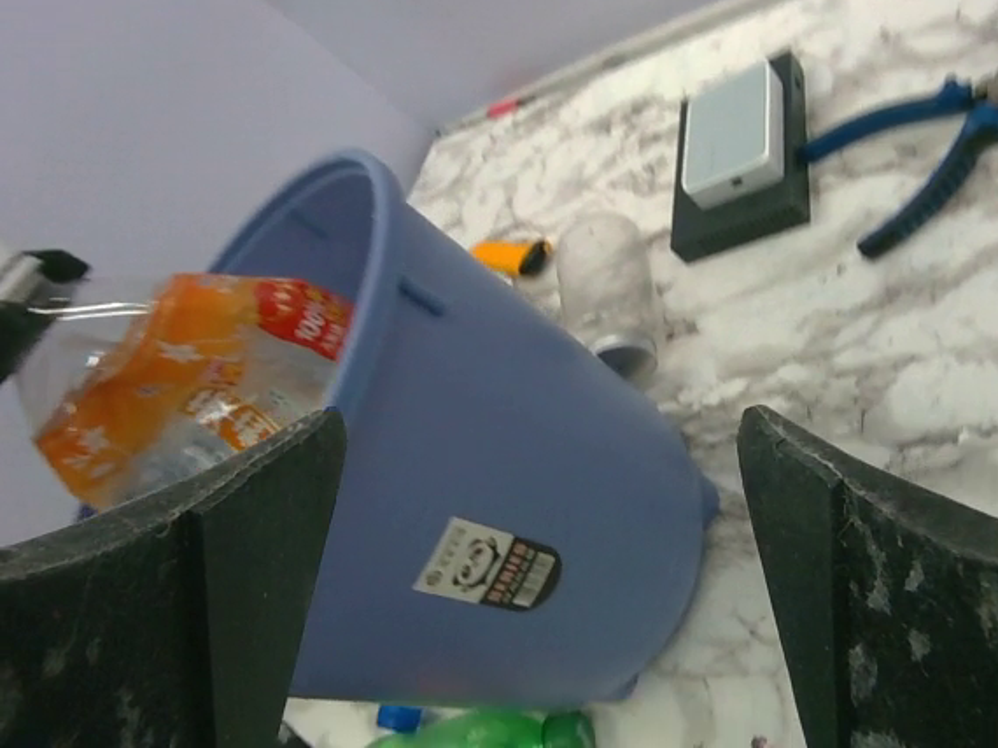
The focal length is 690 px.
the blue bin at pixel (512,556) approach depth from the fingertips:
3 centimeters
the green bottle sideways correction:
left: 4 centimeters
